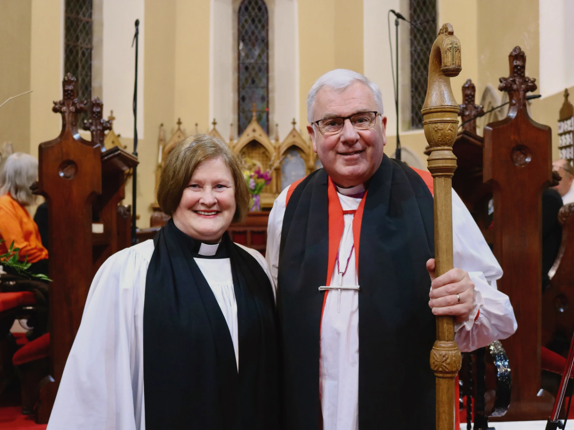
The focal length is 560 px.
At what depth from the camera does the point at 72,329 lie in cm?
364

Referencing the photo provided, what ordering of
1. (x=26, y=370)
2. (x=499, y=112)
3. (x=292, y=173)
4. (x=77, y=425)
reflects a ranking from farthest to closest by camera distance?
(x=292, y=173)
(x=499, y=112)
(x=26, y=370)
(x=77, y=425)

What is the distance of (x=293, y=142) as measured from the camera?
10.5 m

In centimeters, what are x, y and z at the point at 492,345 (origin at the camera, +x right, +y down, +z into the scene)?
(92, 58, 250)

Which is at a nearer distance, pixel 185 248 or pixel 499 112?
pixel 185 248

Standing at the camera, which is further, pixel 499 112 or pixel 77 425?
pixel 499 112

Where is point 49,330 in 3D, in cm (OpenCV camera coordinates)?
(-154, 75, 369)

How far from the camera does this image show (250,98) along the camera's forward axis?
1256cm

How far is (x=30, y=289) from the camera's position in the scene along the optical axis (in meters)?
4.38

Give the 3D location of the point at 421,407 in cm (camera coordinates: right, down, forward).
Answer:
(47, 67, 195)

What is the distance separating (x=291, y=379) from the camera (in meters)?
1.97

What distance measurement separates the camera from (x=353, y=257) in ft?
6.74

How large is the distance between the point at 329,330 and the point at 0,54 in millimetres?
8257

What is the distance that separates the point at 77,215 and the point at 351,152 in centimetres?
224

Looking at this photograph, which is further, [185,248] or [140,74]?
[140,74]

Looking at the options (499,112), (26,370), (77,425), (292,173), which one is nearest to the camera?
(77,425)

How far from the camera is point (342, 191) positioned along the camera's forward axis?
2.21 meters

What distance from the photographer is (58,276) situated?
3628 mm

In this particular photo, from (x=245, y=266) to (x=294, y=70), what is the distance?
1071cm

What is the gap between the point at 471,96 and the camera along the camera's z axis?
4.83 m

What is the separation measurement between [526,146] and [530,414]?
156 centimetres

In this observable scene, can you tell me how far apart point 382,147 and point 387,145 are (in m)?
9.89

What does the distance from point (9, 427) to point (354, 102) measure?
3185mm
